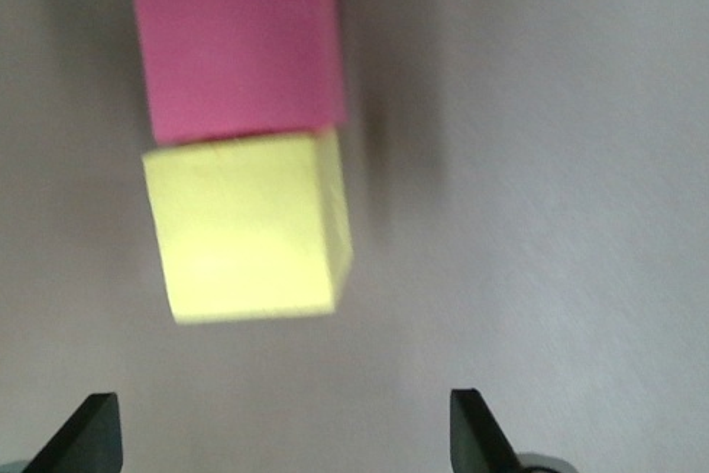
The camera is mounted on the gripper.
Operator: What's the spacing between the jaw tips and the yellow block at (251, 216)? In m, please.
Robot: About 0.057 m
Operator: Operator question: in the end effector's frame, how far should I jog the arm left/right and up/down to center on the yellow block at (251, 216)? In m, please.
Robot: 0.012 m left; 0.050 m up
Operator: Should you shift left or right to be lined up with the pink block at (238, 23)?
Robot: Left
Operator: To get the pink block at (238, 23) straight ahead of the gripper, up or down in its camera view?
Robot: Up
